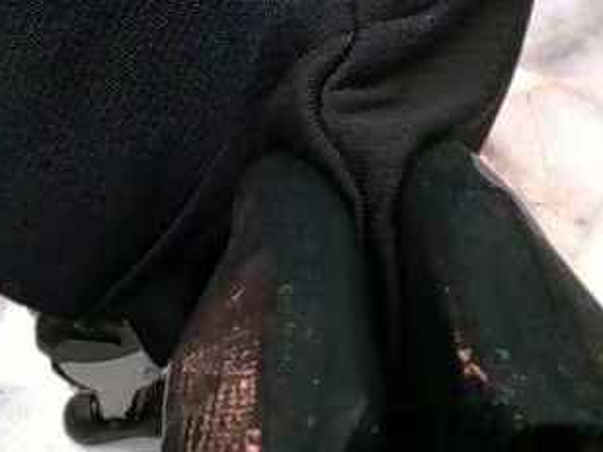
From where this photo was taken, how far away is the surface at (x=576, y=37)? 109.7 cm
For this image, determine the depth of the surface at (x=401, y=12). 8.9 cm
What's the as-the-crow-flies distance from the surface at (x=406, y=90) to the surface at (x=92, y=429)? 80.3 cm
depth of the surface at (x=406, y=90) 8.7 cm
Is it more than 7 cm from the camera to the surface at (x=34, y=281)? yes
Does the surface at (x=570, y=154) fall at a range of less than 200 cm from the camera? yes
